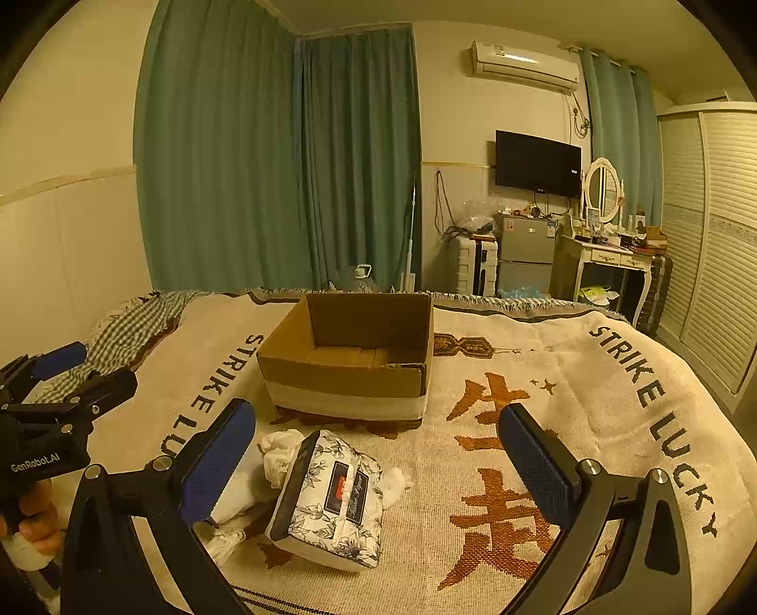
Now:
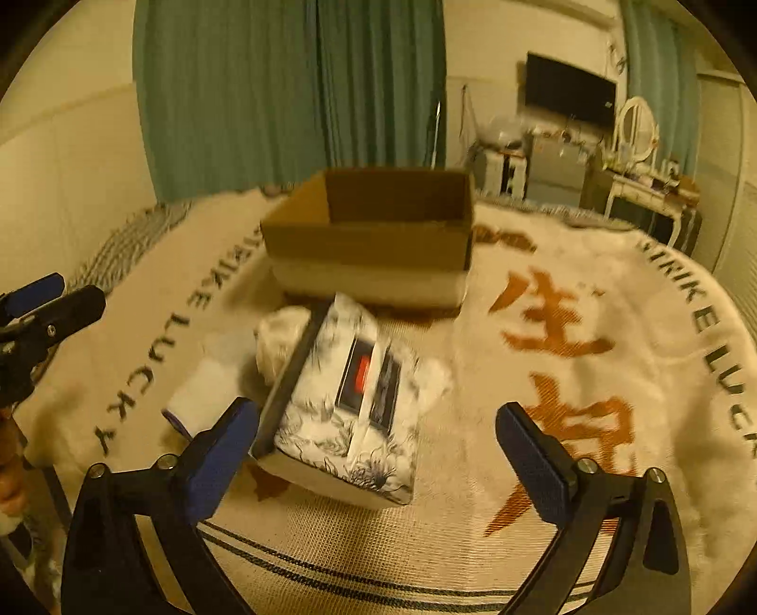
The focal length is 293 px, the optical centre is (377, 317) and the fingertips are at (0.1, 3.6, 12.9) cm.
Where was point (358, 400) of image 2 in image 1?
[338, 505]
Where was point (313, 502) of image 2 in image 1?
[310, 569]
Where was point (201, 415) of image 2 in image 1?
[223, 509]
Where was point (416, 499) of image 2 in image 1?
[383, 565]
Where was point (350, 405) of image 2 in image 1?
[333, 509]
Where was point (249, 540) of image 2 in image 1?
[263, 594]
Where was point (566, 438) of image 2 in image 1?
[507, 517]
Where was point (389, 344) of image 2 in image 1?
[359, 463]
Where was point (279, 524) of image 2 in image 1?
[285, 584]
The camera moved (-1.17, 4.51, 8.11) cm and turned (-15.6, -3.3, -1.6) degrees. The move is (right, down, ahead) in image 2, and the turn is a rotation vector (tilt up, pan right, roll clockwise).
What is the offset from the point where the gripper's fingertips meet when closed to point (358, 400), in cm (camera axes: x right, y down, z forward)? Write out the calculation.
Match in image 1: (338, 505)
Lens distortion: too large to triangulate
Depth ~ 14.2 cm
Right of the camera = (x - centre x) * depth / focal length = (358 - 377) * 14.2 / 293 = -0.9 cm
Down from the camera = (y - centre y) * depth / focal length = (400 - 317) * 14.2 / 293 = 4.0 cm
From the fingertips = (right, down, depth) - fingertips = (-0.9, 4.0, 14.2) - (0.1, 3.6, 12.9) = (-1.0, 0.4, 1.3) cm
Between the fingers? maybe
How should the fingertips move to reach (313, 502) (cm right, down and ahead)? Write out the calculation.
Match in image 1: (310, 569)
Lens distortion: too large to triangulate
Depth ~ 16.2 cm
Right of the camera ~ -4.2 cm
Down from the camera ~ 12.3 cm
From the fingertips = (right, down, depth) - fingertips = (-4.2, 12.3, 16.2) - (0.1, 3.6, 12.9) = (-4.3, 8.7, 3.3) cm
Between the fingers? no
